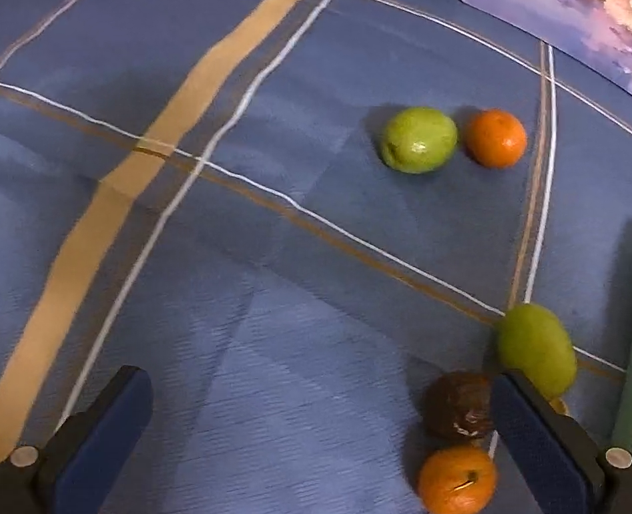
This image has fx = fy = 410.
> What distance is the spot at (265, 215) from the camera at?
approx. 21 centimeters
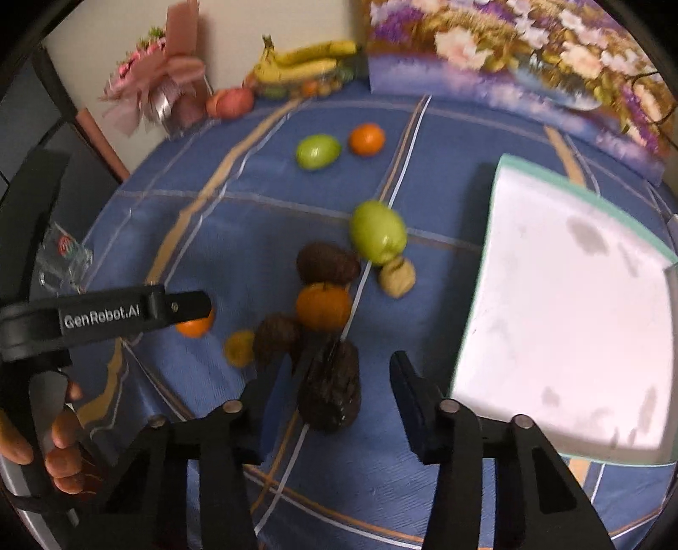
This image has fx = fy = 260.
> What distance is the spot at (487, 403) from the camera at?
approx. 13 centimeters
